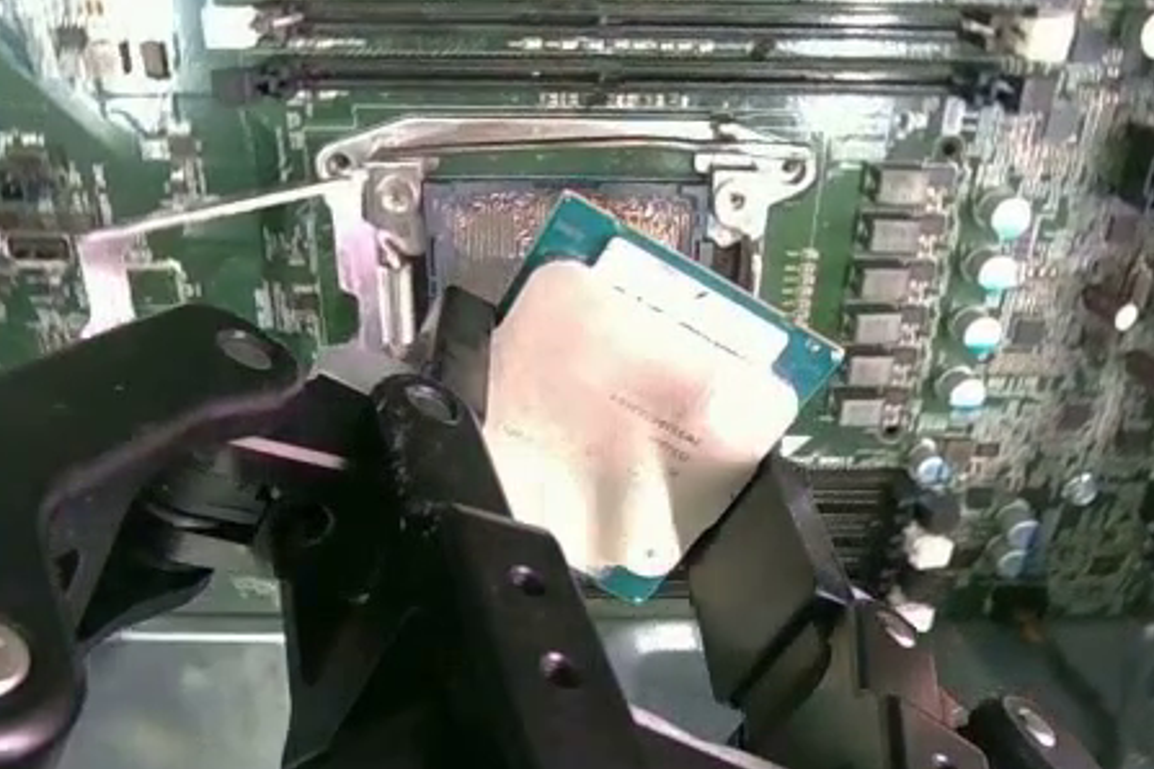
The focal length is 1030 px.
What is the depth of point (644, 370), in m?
0.143
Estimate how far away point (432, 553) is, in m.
0.091
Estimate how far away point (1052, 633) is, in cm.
26.8
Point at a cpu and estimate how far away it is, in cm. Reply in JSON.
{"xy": [654, 416], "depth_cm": 14.7}
